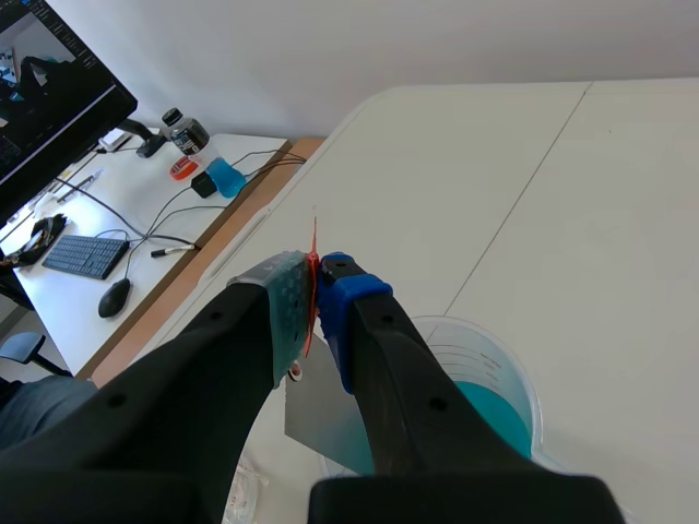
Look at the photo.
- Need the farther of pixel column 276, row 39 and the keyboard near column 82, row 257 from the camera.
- The keyboard near column 82, row 257 is farther.
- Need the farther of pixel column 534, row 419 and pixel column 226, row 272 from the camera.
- Pixel column 226, row 272 is farther.
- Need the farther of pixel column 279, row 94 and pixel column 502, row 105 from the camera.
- Pixel column 279, row 94 is farther.
